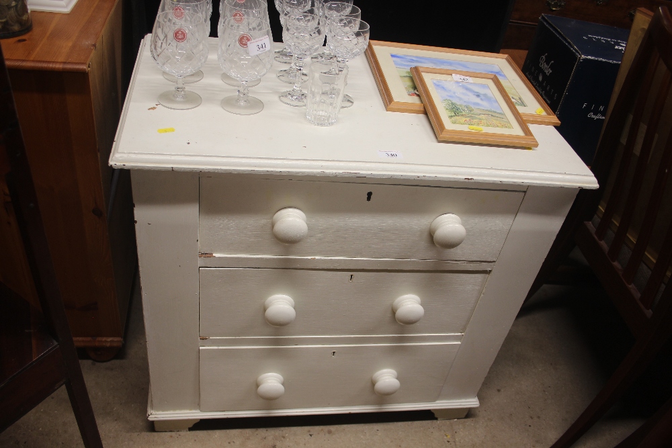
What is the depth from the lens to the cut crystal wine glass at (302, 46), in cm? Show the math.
Edge pixels: (304, 13), (299, 106)
Physical size parallel to the image plane: about 16.7 cm
Apparent size = sqrt((304 - 299)^2 + (106 - 13)^2) = 93 px
Focal length: about 560 px
Distance = focal length * physical size / apparent size = 560 * 16.7 / 93 = 100.6 cm
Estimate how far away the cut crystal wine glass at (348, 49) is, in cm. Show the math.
Edge pixels: (362, 20), (341, 107)
Physical size parallel to the image plane: about 15.9 cm
Apparent size = sqrt((362 - 341)^2 + (107 - 20)^2) = 89 px
Distance = focal length * physical size / apparent size = 560 * 15.9 / 89 = 100.0 cm
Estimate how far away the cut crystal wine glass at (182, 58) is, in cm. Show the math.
Edge pixels: (179, 6), (179, 109)
Physical size parallel to the image plane: about 16.8 cm
Apparent size = 109 - 6 = 103 px
Distance = focal length * physical size / apparent size = 560 * 16.8 / 103 = 91.3 cm
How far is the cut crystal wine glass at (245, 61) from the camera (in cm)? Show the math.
Edge pixels: (245, 18), (245, 115)
Physical size parallel to the image plane: about 16.1 cm
Apparent size = 115 - 18 = 97 px
Distance = focal length * physical size / apparent size = 560 * 16.1 / 97 = 92.9 cm
